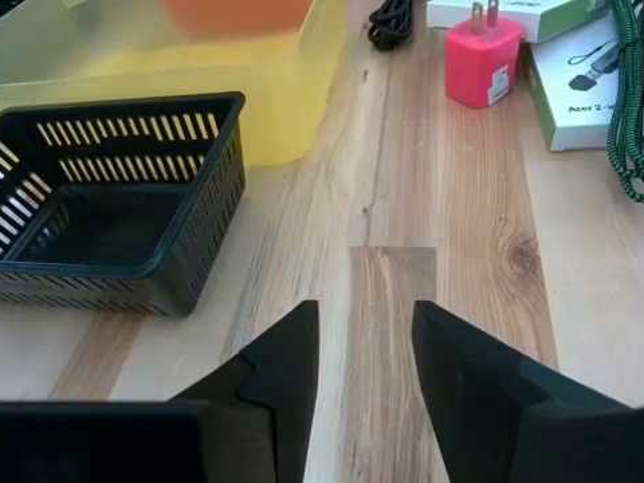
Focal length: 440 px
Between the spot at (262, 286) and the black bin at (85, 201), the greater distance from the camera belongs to the black bin at (85, 201).
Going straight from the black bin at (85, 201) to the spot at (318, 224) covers 0.149 metres.
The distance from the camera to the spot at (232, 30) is 0.378 metres.
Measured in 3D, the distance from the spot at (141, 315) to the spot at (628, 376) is 0.199 metres.
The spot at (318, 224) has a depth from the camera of 0.222 metres.
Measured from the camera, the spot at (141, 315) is 0.203 metres away.
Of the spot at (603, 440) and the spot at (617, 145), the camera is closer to the spot at (603, 440).
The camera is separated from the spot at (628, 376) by 0.148 metres.
